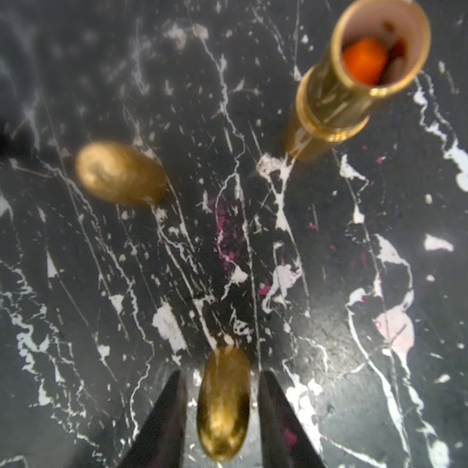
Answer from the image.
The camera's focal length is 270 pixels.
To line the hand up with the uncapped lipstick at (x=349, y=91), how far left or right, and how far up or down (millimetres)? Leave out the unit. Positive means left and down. -25, -88
